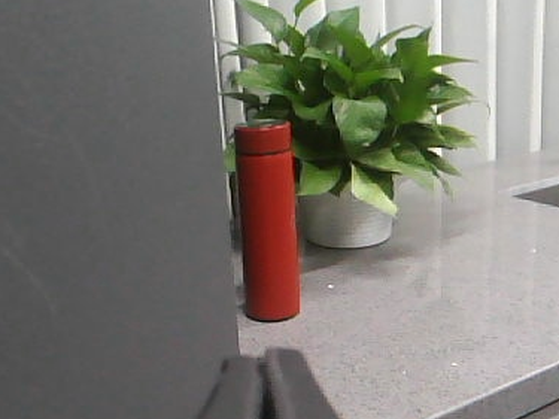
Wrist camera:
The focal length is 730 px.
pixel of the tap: Tap not found
pixel of the red bottle: (267, 222)
the grey countertop near (500, 304) depth estimate: 835 millimeters
point (216, 109) observed depth: 333 millimeters
measured distance the potted plant near (342, 140) to point (334, 400): 353 millimeters
point (114, 123) range from camera: 301 millimeters
